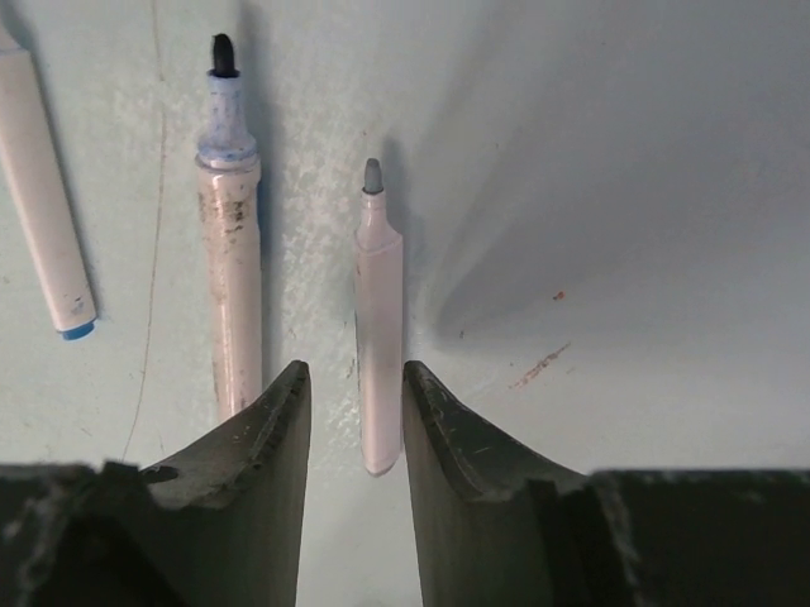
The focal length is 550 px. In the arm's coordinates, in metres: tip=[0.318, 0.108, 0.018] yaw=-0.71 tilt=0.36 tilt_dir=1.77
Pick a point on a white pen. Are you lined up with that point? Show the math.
White pen: pixel (0, 62)
Going straight down, the gripper lands at: (359, 358)
Offset right in the picture ≈ -0.083 m
Offset up in the picture ≈ 0.075 m
Picture right, in the arm's axes = (cos(yaw), sin(yaw)) = (cos(-0.71), sin(-0.71)) = (0.758, -0.652)
Picture up, in the arm's axes = (-sin(yaw), cos(yaw)) = (0.652, 0.758)
Move = offset right × picture right + offset up × picture up = -0.083 × (0.758, -0.652) + 0.075 × (0.652, 0.758) = (-0.014, 0.111) m
Target = tip + move = (0.318, 0.108) + (-0.014, 0.111) = (0.304, 0.219) m
Length of the move = √((-0.014)² + 0.111²) = 0.112 m
Lined up (within 0.02 m)? 0.112 ≥ 0.02, so no
